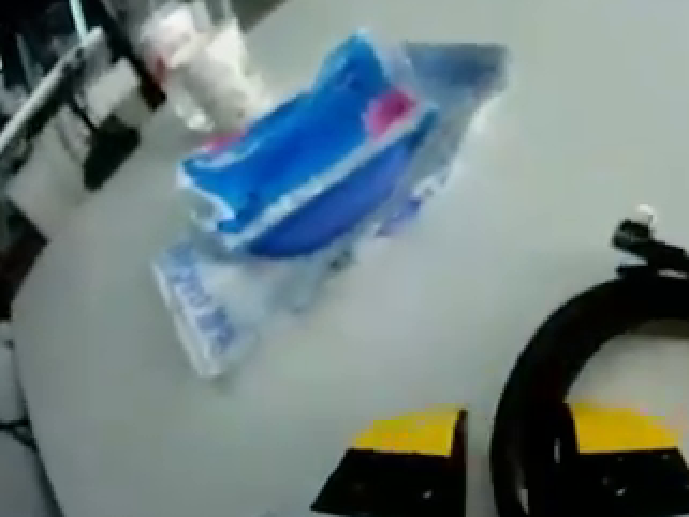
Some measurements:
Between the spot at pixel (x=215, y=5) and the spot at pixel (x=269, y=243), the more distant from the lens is the spot at pixel (x=215, y=5).
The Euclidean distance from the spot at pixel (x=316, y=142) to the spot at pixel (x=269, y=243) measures 6 centimetres.
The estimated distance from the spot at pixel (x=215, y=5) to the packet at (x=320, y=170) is 152 centimetres.
